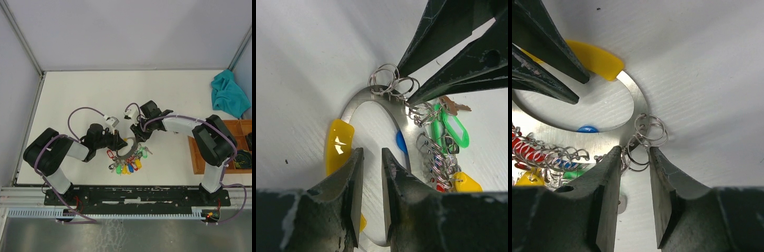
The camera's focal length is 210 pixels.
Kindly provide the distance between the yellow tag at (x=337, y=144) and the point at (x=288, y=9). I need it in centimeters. Approx. 10.1 cm.
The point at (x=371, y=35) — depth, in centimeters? Approx. 17.4 cm.
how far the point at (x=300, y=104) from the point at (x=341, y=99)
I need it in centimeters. Approx. 2.9 cm.
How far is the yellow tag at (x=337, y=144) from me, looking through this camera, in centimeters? Approx. 14.2 cm.
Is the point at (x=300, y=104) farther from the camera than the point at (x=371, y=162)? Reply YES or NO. NO.
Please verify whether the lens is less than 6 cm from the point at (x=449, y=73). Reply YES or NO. NO.
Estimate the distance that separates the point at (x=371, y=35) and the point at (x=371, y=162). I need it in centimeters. Approx. 10.7 cm.
